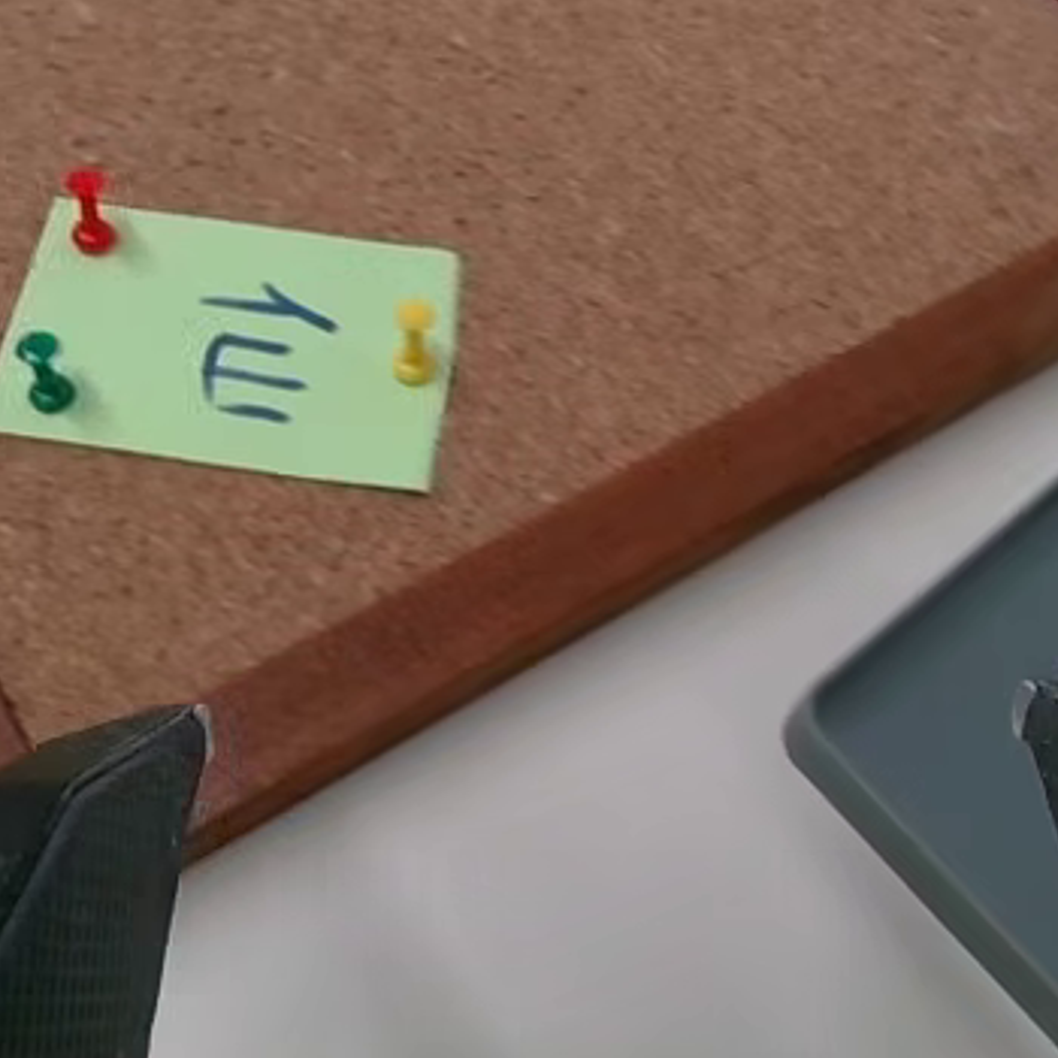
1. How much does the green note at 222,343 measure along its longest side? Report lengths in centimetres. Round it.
8
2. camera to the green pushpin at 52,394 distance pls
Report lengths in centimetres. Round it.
19
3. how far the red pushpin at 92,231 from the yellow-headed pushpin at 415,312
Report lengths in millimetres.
61
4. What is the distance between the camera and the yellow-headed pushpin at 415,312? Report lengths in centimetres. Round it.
20
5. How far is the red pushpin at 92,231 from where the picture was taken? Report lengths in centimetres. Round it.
21
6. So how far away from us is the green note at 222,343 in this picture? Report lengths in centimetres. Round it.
20
